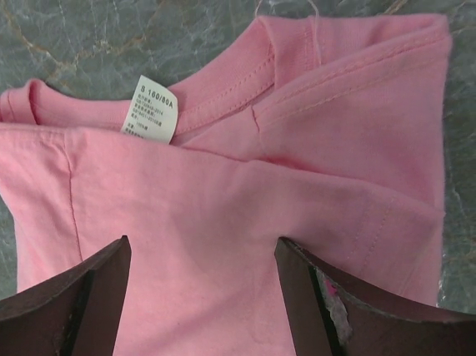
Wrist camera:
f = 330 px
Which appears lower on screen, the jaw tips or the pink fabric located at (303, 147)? the jaw tips
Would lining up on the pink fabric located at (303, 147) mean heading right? yes
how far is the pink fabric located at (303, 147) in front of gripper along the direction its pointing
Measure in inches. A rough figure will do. 1
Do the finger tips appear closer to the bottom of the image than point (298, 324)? no
